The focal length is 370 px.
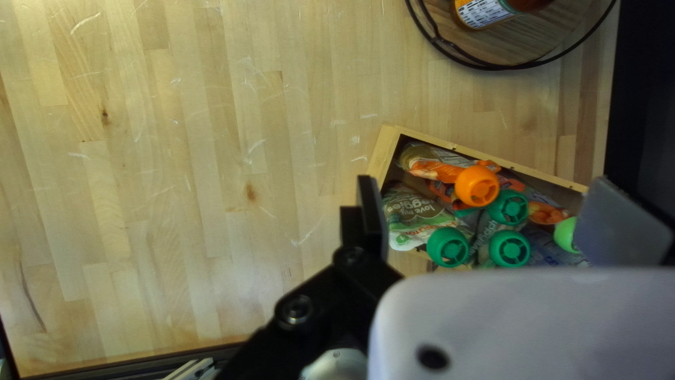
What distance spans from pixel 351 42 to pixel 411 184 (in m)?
0.181

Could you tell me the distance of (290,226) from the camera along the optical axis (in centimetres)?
45.2

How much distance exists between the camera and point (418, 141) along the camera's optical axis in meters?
0.413

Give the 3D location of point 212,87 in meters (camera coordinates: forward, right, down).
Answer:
(0.404, -0.129, -0.105)

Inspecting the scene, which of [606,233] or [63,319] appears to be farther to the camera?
[63,319]

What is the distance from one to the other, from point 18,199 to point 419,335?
48.7 cm

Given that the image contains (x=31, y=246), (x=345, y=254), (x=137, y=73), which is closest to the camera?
(x=345, y=254)

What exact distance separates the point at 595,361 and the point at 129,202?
1.474 feet

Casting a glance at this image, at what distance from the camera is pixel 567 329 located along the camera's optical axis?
7.2cm

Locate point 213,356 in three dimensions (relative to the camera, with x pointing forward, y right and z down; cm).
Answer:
(45.9, -14.6, 21.5)

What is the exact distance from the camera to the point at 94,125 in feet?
1.302

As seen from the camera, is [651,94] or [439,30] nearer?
[439,30]

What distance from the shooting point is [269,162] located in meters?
0.431

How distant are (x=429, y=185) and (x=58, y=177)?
1.354 feet

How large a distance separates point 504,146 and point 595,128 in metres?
0.125

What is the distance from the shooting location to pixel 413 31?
418mm

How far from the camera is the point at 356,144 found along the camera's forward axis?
44.0cm

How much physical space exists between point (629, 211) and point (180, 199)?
0.408 m

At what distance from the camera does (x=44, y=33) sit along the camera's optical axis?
371 mm

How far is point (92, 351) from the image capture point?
45.5 cm

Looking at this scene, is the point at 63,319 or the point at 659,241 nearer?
the point at 659,241

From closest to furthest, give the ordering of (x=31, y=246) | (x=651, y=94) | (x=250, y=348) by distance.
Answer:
1. (x=250, y=348)
2. (x=31, y=246)
3. (x=651, y=94)

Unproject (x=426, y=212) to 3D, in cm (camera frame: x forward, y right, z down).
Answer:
(36.3, 9.5, 2.8)
